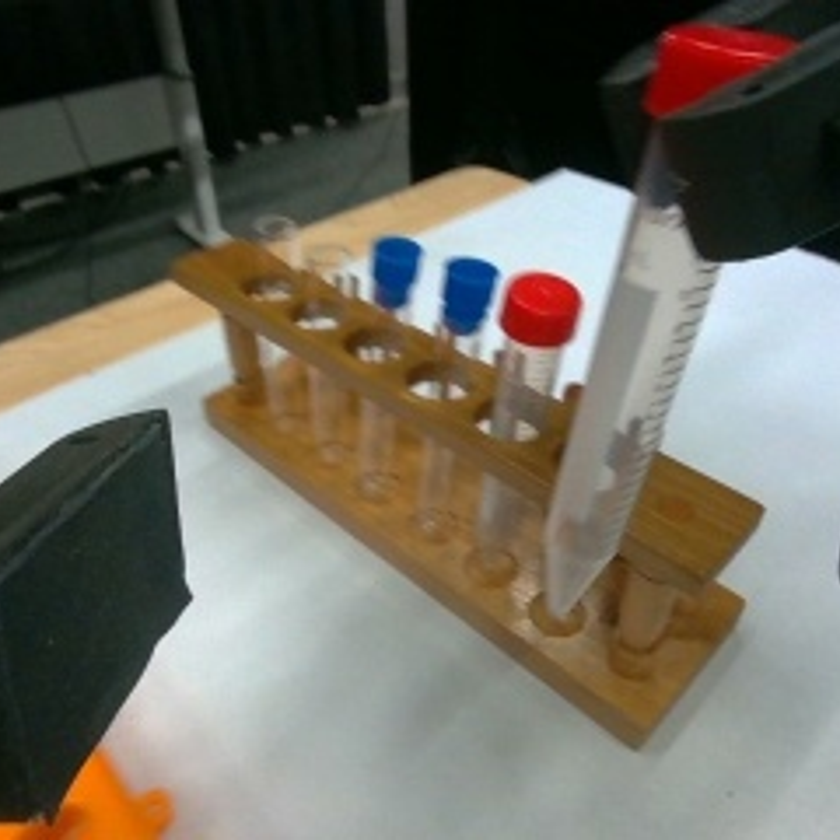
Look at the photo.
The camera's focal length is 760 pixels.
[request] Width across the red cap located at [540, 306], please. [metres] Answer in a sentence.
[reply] Edge to edge, the red cap located at [540, 306] spans 0.019 m.
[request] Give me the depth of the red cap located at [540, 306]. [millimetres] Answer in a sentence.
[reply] The red cap located at [540, 306] sits 197 mm from the camera.
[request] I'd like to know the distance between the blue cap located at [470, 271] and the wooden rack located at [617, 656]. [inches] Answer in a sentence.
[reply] As the crow flies, the blue cap located at [470, 271] to the wooden rack located at [617, 656] is 5.0 in.
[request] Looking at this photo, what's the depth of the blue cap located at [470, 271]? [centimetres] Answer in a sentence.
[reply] The range from the camera to the blue cap located at [470, 271] is 22.3 cm.
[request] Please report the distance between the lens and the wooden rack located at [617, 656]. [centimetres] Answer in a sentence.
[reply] The camera is separated from the wooden rack located at [617, 656] by 24.0 cm.
